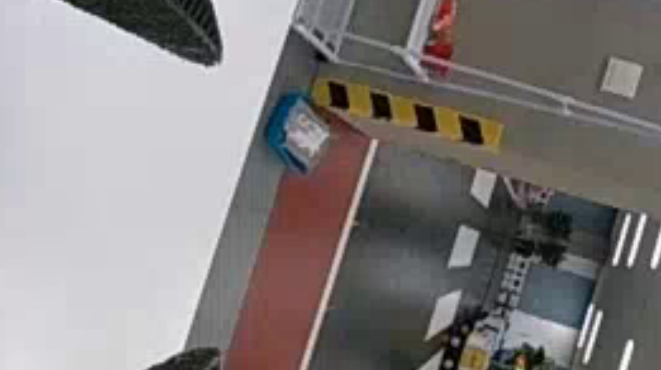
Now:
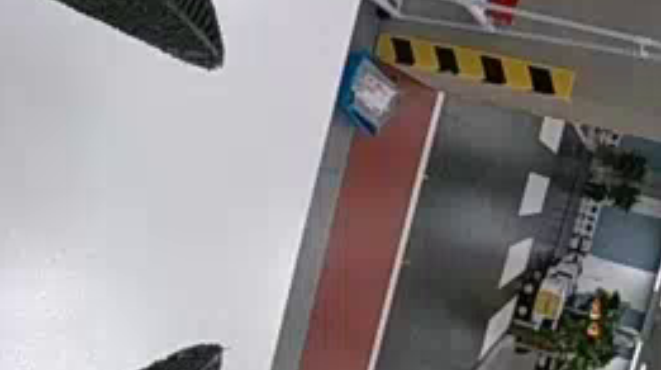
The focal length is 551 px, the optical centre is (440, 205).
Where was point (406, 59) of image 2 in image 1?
[341, 103]
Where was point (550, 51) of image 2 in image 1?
[481, 105]
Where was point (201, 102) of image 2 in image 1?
[120, 95]
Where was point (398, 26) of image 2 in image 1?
[335, 70]
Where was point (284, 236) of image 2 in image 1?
[197, 245]
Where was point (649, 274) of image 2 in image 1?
[573, 331]
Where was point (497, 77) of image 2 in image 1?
[429, 125]
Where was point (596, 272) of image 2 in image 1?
[522, 327]
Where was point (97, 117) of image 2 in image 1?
[7, 93]
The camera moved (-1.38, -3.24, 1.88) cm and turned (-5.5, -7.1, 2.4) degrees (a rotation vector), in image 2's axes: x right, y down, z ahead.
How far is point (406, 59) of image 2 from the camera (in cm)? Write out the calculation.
Match in image 1: (341, 103)
Lens distortion: small
With the camera's turn undone = (341, 103) rotated by (5.5, 7.1, -2.4) degrees = (404, 52)
Disparity in y = 52 - 59 = -7 px, too small to triangulate
Depth ~ 219.8 cm
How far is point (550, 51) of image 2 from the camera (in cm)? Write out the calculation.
Match in image 1: (481, 105)
Lens distortion: small
With the camera's turn undone = (481, 105) rotated by (5.5, 7.1, -2.4) degrees = (547, 44)
Disparity in y = 44 - 51 = -7 px, too small to triangulate
Depth ~ 198.4 cm
